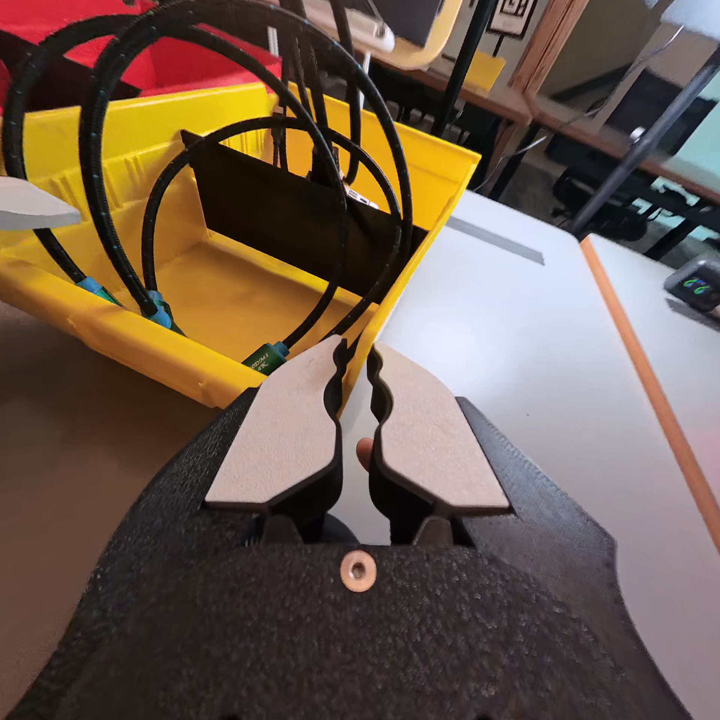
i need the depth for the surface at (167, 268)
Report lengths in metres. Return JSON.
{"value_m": 0.248}

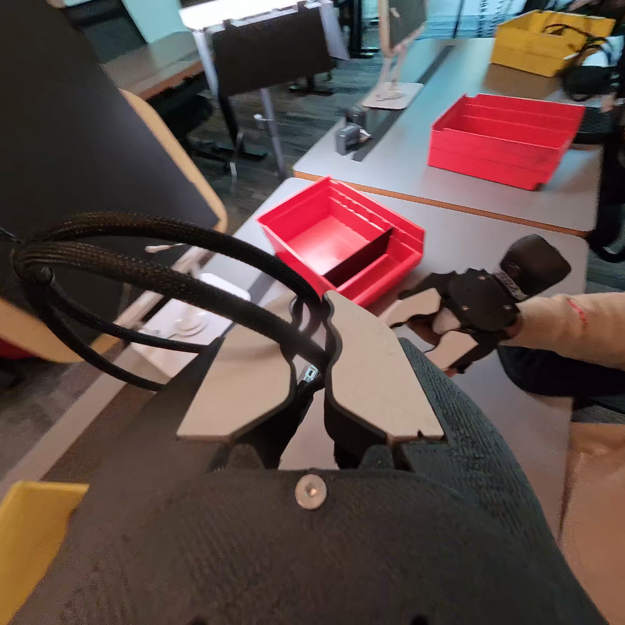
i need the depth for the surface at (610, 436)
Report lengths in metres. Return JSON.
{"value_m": 0.371}

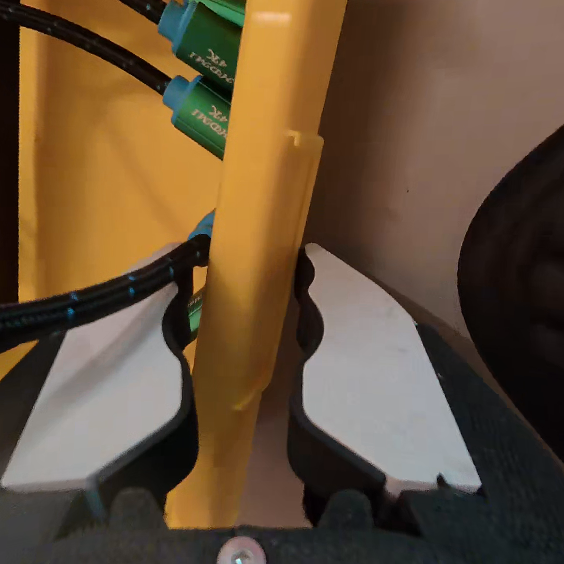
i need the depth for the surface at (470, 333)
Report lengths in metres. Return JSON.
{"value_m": 0.129}

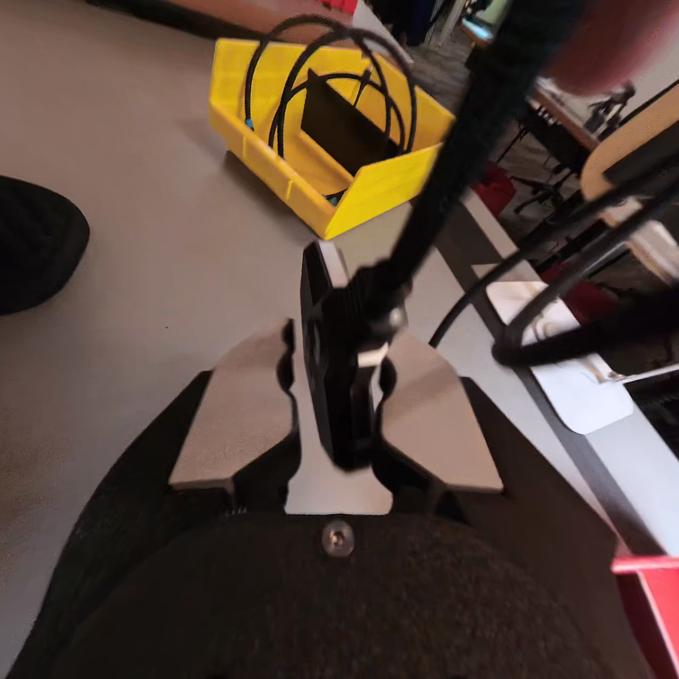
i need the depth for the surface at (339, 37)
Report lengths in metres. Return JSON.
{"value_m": 0.288}

